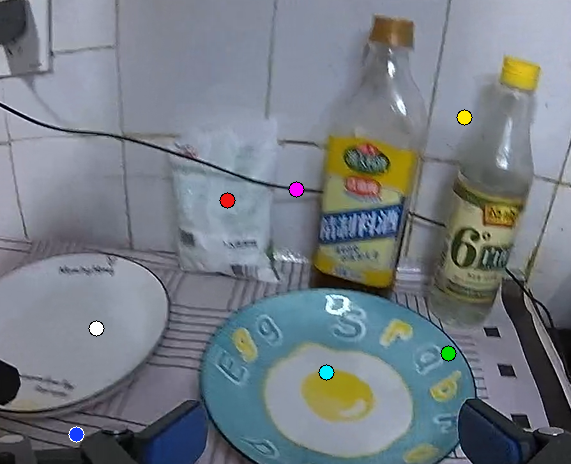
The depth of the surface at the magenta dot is 436 mm.
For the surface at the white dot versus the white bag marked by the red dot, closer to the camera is the surface at the white dot.
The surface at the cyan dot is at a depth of 350 mm.
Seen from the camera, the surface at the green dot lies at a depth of 345 mm.
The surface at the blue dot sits 290 mm from the camera.
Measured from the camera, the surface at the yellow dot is 416 mm away.
